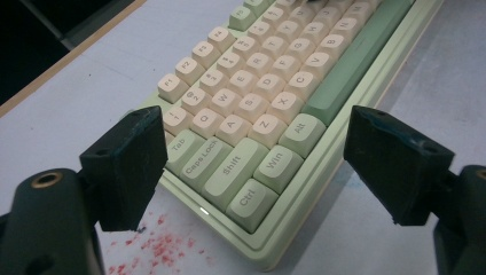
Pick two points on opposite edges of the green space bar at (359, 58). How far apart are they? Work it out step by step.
True size: about 1.8 cm
Opposite edges: (346, 49), (370, 66)
Size in the image = sqrt((370 - 346)^2 + (66 - 49)^2) = 29 px
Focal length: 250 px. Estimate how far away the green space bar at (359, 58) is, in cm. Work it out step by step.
Depth = focal length * true size / size in the image = 250 * 1.8 / 29 = 15.5 cm
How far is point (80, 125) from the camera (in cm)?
25.5
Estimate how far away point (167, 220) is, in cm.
16.0
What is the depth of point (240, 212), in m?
0.12
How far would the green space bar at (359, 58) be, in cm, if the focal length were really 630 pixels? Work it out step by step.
Depth = focal length * true size / size in the image = 630 * 1.8 / 29 = 39.1 cm
